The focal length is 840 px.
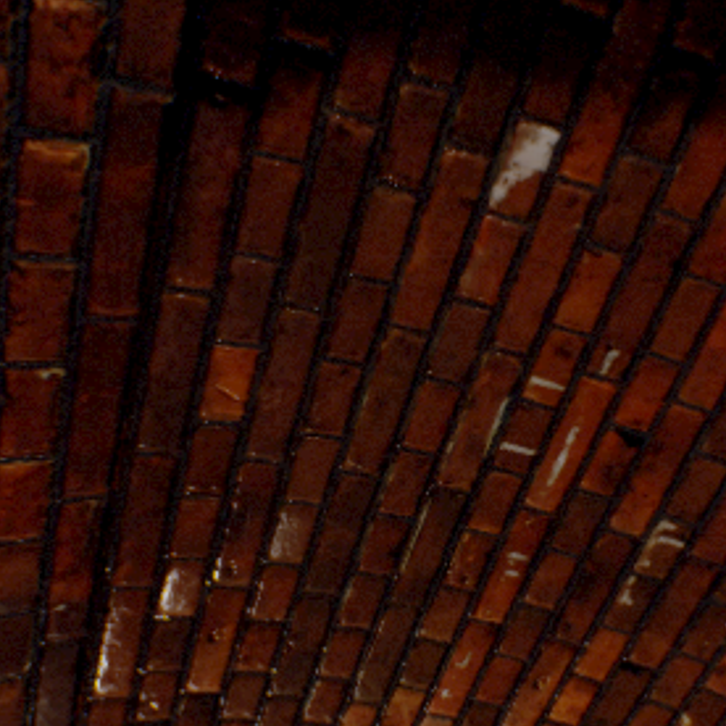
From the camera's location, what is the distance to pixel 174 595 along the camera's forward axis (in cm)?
166

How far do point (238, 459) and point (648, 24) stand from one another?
3.20ft

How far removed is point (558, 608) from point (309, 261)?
94 centimetres

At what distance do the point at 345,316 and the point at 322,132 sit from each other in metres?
0.30

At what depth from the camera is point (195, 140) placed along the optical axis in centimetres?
124

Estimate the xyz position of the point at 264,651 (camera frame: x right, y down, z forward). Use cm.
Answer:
(-21, 62, 179)

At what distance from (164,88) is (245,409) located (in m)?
0.58

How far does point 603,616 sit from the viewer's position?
175 cm

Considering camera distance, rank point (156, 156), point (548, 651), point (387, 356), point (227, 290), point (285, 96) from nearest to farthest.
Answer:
point (156, 156) < point (285, 96) < point (227, 290) < point (387, 356) < point (548, 651)

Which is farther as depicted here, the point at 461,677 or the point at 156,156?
the point at 461,677

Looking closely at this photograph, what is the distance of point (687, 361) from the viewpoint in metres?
1.49

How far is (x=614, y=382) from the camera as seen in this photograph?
1.52 m

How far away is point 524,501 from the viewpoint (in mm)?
1643

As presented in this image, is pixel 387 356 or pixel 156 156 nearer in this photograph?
pixel 156 156

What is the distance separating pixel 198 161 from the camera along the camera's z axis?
4.13ft

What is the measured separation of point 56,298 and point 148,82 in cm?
30

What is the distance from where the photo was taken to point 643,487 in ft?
5.28

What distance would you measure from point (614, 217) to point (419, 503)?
65 centimetres

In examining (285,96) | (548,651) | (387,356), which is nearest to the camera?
(285,96)

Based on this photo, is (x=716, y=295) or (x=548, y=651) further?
(x=548, y=651)

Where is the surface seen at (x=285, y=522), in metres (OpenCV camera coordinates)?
(-0.14, 0.31, 1.63)

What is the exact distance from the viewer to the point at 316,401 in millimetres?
1507

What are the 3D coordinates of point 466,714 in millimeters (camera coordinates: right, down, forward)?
(252, 839, 1918)
